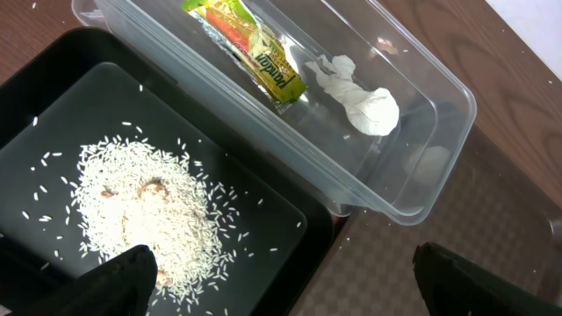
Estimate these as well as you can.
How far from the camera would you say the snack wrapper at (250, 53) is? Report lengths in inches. It's roughly 10.9 inches from the lens.
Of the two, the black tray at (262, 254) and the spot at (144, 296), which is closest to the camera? That would be the spot at (144, 296).
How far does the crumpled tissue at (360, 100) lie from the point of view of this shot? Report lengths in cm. The depth is 28.3 centimeters.
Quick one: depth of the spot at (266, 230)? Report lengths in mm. The spot at (266, 230) sits about 279 millimeters away.
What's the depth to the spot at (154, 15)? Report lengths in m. Estimated at 0.270 meters.
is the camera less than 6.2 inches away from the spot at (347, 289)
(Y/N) N.
